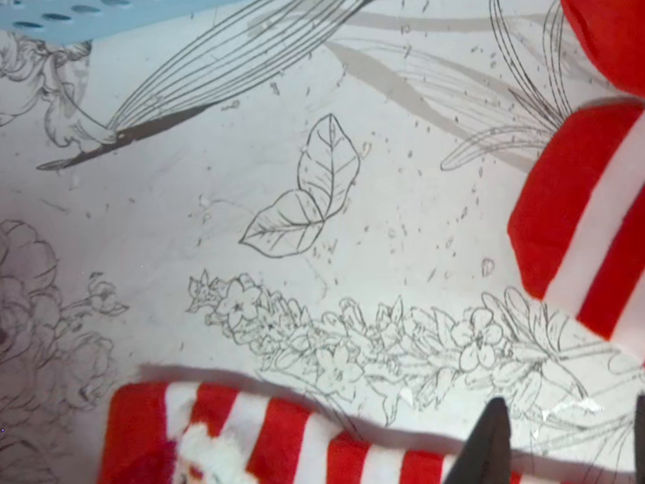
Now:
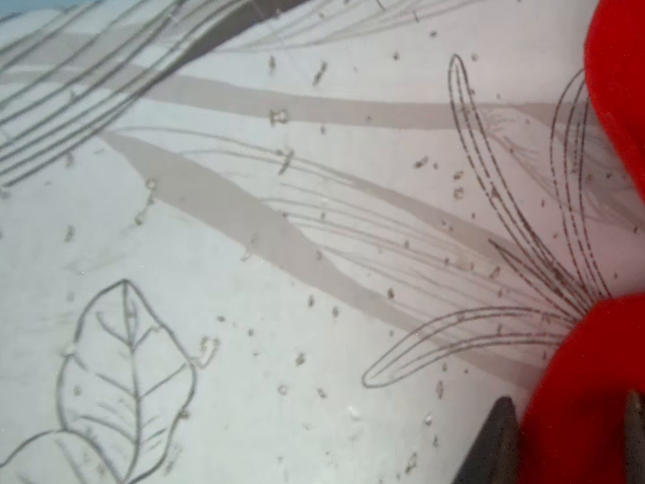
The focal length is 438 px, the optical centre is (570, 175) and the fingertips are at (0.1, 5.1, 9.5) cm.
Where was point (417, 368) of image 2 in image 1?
[469, 160]
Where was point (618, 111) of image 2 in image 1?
[575, 10]
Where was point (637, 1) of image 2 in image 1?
out of view
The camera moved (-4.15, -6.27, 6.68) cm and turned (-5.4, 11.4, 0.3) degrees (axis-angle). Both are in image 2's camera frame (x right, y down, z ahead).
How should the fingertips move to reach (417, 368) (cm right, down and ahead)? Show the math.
Same point in image 1: (469, 160)
Lens distortion: small
Without the rotation = (469, 160) rotated by (5.4, -11.4, -0.3) degrees = (370, 117)
Shift in y = 117 - 368 = -251 px
Pixels from centre = 117 - 175 = -58 px
Depth = (focal length * move down - pixels from centre * move ahead) / shift = (438 * (-6.27) - (-58) * 6.68) / (-251) = (-2746.26 - (-387.44)) / (-251) = -2358.82 / (-251) = 9.4 cm
Right of the camera: about -3.3 cm
Down from the camera: about 3.9 cm
Offset = (right, down, depth) - fingertips = (-3.3, 3.9, 9.4) - (0.1, 5.1, 9.5) = (-3.4, -1.2, -0.1) cm
Is that point where the fingertips would close? maybe
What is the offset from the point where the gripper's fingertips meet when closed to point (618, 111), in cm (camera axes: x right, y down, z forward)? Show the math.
Same point in image 1: (575, 10)
Lens distortion: small, but non-square pixels can throw off triangulation
Estimated depth: about 9.4 cm
Right of the camera = (x - centre x) * depth / focal length = (618 - 570) * 9.4 / 438 = 1.0 cm
Down from the camera = (y - centre y) * depth / focal length = (111 - 175) * 9.4 / 438 = -1.4 cm
Offset = (right, down, depth) - fingertips = (1.0, -1.4, 9.4) - (0.1, 5.1, 9.5) = (0.9, -6.5, -0.1) cm
Is that point where the fingertips would close? no
